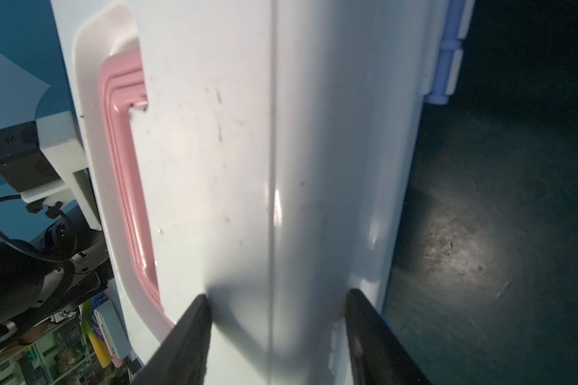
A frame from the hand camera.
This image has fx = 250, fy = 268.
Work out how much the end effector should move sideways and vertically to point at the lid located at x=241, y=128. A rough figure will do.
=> 0.01 meters to the left / 0.07 meters up
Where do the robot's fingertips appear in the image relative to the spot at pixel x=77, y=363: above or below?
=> above
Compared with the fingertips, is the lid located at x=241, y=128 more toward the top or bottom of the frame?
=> top
